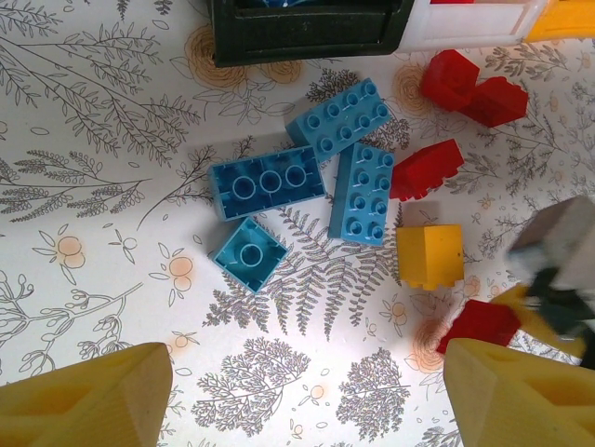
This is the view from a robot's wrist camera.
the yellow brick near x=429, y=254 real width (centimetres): 4.3
